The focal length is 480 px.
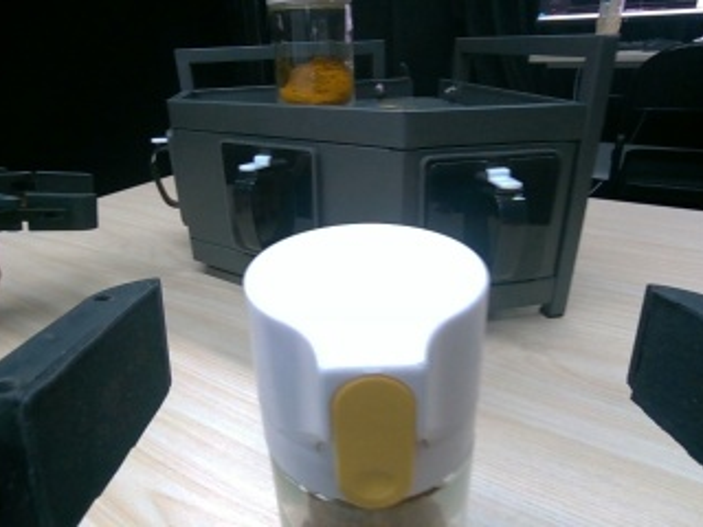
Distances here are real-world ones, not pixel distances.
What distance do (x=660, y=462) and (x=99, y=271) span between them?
50.2 centimetres

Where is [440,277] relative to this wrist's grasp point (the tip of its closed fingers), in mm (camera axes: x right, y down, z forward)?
(12, -3, 1)

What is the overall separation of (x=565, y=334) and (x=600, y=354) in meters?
0.031

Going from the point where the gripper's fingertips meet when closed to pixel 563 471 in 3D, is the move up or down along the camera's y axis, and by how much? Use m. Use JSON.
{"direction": "down", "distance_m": 0.105}

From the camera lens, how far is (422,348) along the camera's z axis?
0.294 feet

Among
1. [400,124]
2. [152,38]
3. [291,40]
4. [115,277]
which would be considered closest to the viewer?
[400,124]

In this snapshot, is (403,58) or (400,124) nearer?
(400,124)

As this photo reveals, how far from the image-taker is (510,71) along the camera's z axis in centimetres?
222.3

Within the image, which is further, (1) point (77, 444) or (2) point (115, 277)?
(2) point (115, 277)

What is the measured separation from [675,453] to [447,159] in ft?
0.698

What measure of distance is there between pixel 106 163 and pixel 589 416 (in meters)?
1.390

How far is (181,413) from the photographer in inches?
11.67

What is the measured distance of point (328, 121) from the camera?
32.1 cm

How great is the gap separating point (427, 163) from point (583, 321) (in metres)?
0.203

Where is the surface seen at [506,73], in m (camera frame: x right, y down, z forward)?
(0.729, -0.893, 2.236)

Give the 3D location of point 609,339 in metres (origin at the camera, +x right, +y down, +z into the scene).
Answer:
(0.199, 0.058, 0.366)

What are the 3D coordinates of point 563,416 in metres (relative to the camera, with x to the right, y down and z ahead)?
(0.131, 0.094, 0.293)

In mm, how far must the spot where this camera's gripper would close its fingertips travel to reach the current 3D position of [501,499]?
184

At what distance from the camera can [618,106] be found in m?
1.908

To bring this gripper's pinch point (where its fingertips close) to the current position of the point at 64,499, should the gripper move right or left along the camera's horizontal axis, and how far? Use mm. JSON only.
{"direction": "left", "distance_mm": 47}

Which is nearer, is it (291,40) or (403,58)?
(291,40)

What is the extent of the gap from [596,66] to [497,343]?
8.11 inches

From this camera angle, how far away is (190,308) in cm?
41.9

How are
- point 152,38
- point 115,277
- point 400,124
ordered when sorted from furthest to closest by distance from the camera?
1. point 152,38
2. point 115,277
3. point 400,124

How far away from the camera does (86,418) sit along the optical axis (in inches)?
2.63

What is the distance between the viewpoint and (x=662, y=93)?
4.292 feet

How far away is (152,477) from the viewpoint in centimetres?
25.2
